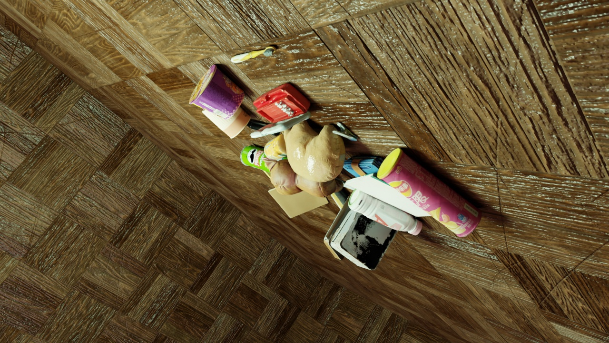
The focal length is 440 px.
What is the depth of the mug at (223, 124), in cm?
120.5
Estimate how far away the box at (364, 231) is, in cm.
123.0
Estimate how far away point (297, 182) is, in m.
1.072
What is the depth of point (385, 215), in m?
1.087
